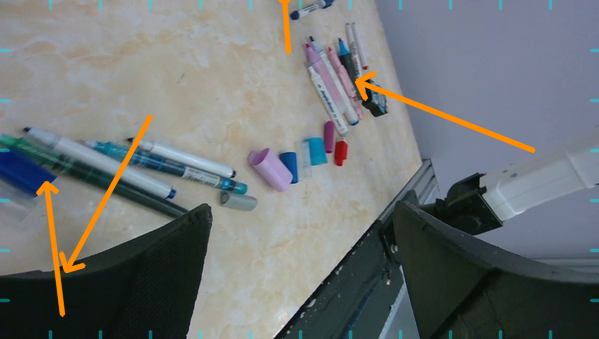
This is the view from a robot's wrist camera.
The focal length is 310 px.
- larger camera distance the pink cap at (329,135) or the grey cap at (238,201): the pink cap
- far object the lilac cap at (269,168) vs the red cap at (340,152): the red cap
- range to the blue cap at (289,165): 307 millimeters
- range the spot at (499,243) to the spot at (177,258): 857 millimeters
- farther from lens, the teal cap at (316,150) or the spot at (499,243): the spot at (499,243)
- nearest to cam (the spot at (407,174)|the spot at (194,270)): the spot at (194,270)
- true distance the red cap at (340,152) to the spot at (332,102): 67 millimeters
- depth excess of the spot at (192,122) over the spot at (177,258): 133 millimeters
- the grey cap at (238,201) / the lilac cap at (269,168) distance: 44 millimeters
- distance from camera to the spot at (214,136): 252 millimeters
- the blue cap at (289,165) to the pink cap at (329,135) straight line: 102 millimeters
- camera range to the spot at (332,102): 406 millimeters
